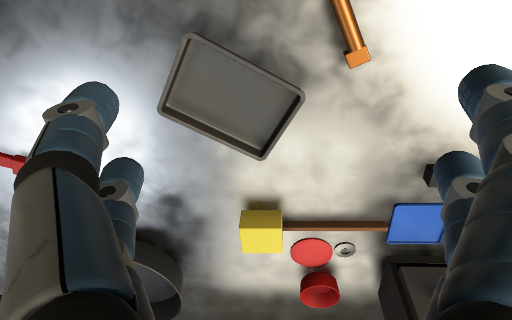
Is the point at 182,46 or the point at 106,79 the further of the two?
the point at 106,79

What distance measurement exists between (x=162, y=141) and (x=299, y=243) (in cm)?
34.6

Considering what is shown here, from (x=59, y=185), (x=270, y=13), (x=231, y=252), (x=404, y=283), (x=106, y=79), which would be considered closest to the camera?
(x=59, y=185)

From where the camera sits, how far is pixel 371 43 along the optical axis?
0.429 meters

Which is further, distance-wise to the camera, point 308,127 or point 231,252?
point 231,252

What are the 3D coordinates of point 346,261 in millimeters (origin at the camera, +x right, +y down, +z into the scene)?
(198, 223, 695)

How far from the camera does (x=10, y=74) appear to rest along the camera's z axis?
1.610 ft

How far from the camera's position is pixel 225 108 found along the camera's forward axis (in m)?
0.497

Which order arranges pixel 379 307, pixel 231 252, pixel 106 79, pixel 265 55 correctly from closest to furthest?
pixel 265 55 → pixel 106 79 → pixel 231 252 → pixel 379 307

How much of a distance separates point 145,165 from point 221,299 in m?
0.436

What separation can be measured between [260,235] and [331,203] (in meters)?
0.147

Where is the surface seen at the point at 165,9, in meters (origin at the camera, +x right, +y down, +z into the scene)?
(-0.120, -0.200, 0.422)

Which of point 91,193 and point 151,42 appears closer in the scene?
point 91,193

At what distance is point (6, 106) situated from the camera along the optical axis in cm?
52.5

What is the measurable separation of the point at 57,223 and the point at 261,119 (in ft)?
1.488

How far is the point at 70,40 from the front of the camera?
454 millimetres

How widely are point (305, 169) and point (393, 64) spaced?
0.216 m

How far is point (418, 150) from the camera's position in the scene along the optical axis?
521mm

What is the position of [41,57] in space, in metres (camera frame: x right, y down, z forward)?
(-0.319, -0.153, 0.472)

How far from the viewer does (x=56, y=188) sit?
0.222 ft

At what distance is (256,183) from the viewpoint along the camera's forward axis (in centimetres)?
58.4

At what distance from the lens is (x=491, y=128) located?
85 millimetres

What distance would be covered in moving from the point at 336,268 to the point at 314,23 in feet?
1.722
